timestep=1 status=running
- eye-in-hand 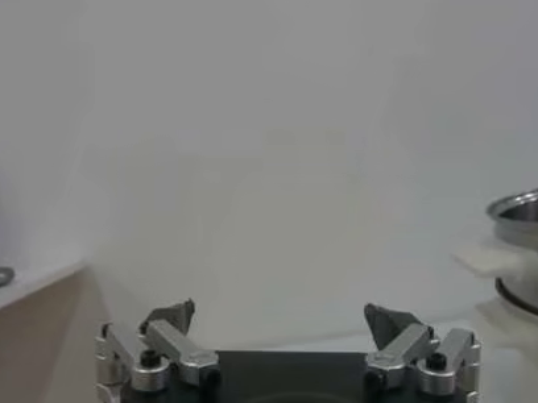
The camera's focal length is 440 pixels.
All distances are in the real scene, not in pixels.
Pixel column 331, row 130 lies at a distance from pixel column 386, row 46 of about 15.6 cm.
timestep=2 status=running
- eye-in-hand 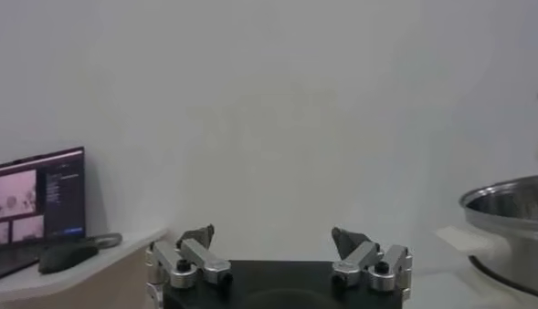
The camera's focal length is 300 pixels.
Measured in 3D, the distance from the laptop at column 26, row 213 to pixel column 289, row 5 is 85.3 cm.
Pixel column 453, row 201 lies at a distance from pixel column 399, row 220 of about 12.3 cm.
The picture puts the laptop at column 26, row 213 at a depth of 76.5 cm.
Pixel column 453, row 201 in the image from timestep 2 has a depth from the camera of 67.7 cm.
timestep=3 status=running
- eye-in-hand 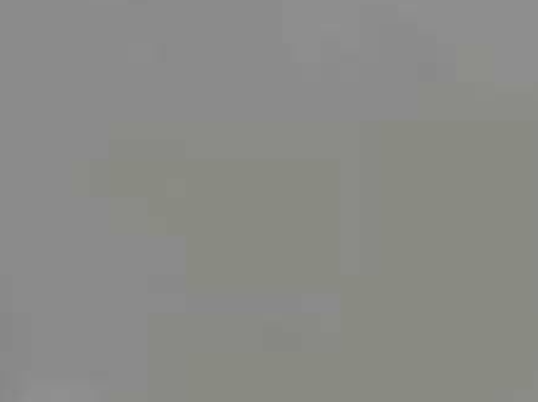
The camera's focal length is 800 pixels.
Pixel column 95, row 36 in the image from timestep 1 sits 72.1 cm from the camera.
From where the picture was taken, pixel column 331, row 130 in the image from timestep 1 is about 70.7 cm away.
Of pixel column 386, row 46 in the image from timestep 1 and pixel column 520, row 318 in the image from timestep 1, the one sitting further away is pixel column 386, row 46 in the image from timestep 1.
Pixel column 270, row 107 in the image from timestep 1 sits 71.1 cm from the camera.
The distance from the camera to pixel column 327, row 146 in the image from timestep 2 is 71.1 cm.
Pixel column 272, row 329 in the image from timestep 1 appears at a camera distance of 75.1 cm.
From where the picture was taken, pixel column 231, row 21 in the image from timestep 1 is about 70.1 cm away.
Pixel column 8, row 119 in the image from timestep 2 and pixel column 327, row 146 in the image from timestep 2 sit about 88.0 cm from each other.
